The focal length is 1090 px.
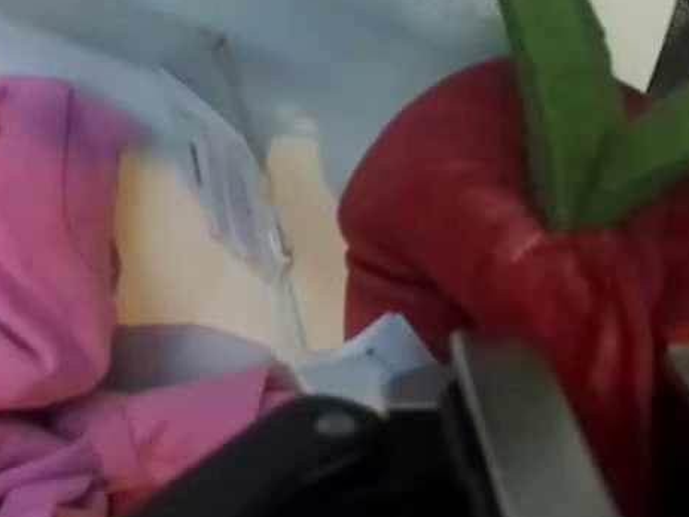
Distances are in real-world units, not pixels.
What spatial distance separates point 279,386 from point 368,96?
0.090 m

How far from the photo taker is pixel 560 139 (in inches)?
5.24

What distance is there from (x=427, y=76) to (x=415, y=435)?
117 mm

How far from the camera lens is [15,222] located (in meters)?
0.229

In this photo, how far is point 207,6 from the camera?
0.213 meters

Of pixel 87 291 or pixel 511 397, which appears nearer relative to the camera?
pixel 511 397

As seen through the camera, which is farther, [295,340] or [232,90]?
[295,340]

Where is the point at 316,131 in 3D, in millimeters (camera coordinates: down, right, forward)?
(-28, -6, 240)

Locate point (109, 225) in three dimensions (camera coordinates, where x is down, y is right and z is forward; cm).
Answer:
(-0.7, -5.2, 24.4)

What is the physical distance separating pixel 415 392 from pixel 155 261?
0.142 metres

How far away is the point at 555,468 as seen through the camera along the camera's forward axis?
10.4cm

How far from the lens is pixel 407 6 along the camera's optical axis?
21.6 centimetres

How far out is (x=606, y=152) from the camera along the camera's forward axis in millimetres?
134

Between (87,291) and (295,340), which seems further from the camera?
(295,340)

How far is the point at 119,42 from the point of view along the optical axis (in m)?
0.221

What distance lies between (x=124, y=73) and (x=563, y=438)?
0.488 feet

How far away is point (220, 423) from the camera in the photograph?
10.64 inches
